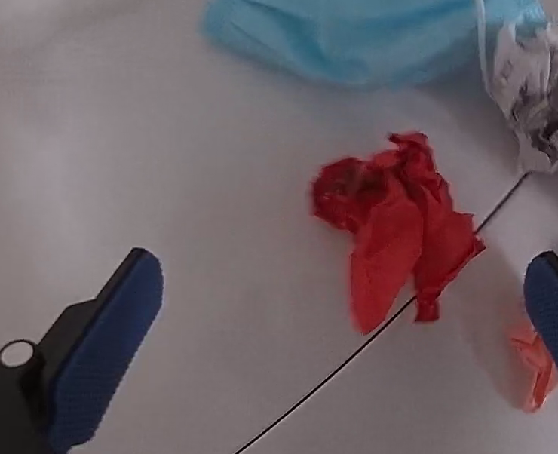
Need depth of the surface at [137, 7] from the camera. (Unit: centimeters) Number only.
22.1

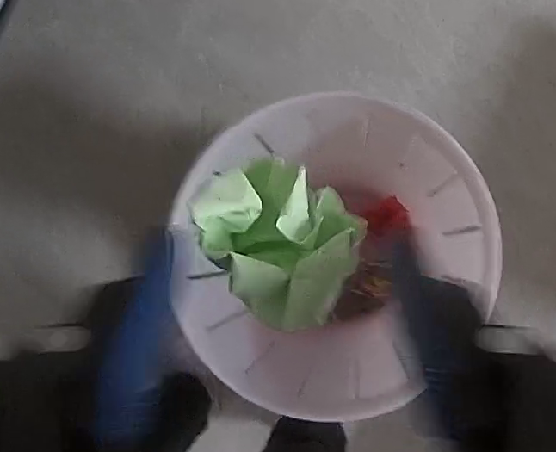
Need depth of the surface at [134, 297] from the camera. (Unit: centimeters) Number only.
9.3

